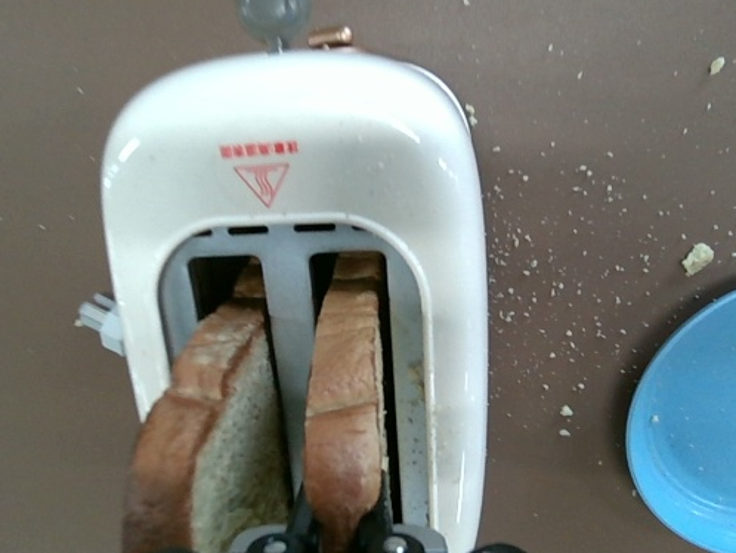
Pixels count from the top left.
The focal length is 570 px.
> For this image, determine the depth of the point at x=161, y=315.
19.9 cm, roughly.
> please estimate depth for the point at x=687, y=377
The camera is 34.3 cm from the point at x=687, y=377.
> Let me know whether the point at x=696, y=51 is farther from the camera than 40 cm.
No.
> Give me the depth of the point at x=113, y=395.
It's roughly 40.3 cm from the lens.
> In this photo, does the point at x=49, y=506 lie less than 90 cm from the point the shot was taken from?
Yes.
